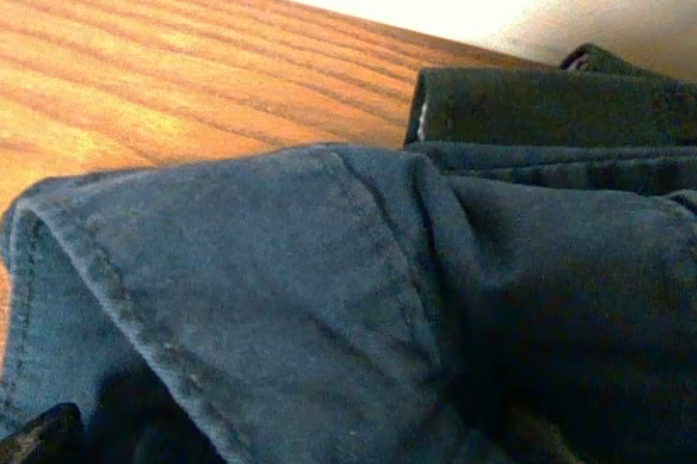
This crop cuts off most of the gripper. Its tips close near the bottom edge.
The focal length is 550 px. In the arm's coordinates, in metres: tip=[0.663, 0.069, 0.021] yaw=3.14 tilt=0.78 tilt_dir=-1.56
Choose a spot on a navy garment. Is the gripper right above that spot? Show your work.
Navy garment: at (311, 333)
Going straight down, the gripper lands at: (288, 448)
Error right in the picture ≈ 0.004 m
Error up in the picture ≈ 0.016 m
Picture right, in the arm's axes = (cos(yaw), sin(yaw)) = (cos(3.14), sin(3.14)) = (-1.000, 0.002)
Picture up, in the arm's axes = (-sin(yaw), cos(yaw)) = (-0.002, -1.000)
Move = error right × picture right + error up × picture up = 0.004 × (-1.000, 0.002) + 0.016 × (-0.002, -1.000) = (-0.004, -0.016) m
Goal = tip + move = (0.663, 0.069) + (-0.004, -0.016) = (0.659, 0.053) m
Distance to move = √((-0.004)² + (-0.016)²) = 0.016 m
Lined up (within 0.02 m)? 0.016 < 0.02, so yes
